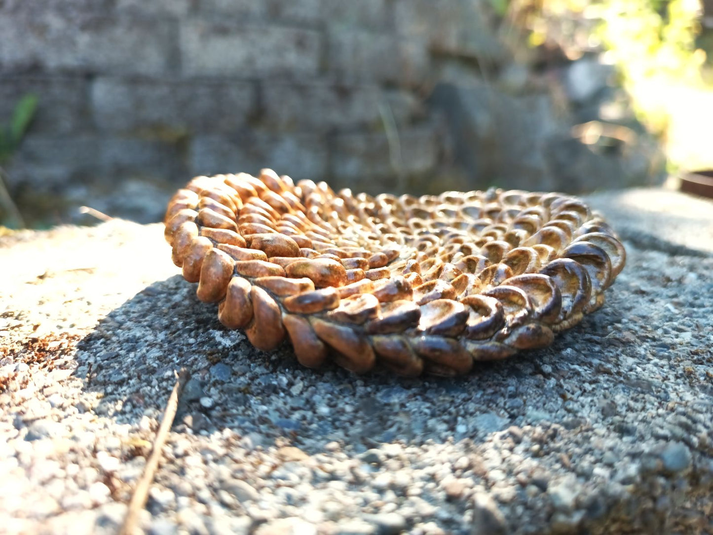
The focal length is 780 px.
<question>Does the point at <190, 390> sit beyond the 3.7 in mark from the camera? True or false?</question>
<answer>true</answer>
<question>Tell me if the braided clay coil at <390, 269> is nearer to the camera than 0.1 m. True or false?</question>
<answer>false</answer>
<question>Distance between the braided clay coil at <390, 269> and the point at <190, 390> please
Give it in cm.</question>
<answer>6.5 cm</answer>
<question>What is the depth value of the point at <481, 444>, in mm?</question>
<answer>188 mm</answer>
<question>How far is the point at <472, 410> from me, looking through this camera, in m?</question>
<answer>0.196 m</answer>
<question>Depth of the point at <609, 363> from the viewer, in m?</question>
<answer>0.211 m</answer>
